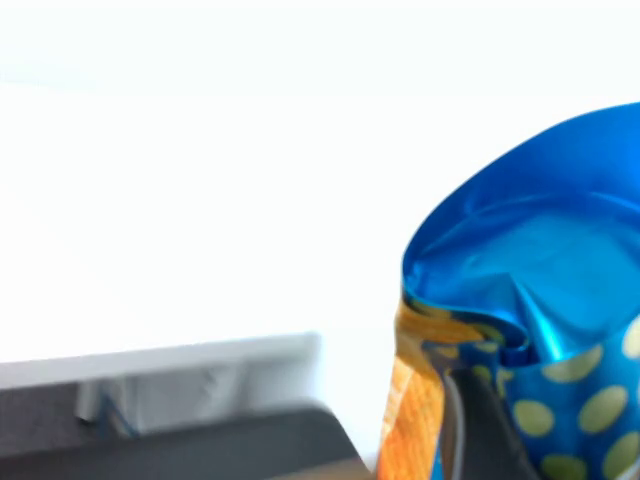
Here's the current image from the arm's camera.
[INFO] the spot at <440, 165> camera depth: 0.57 m.
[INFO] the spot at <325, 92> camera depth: 0.66 m.
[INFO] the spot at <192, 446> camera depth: 0.57 m.
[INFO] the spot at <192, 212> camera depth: 0.83 m.
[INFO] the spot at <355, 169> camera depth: 0.65 m.
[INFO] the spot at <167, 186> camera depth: 0.84 m.
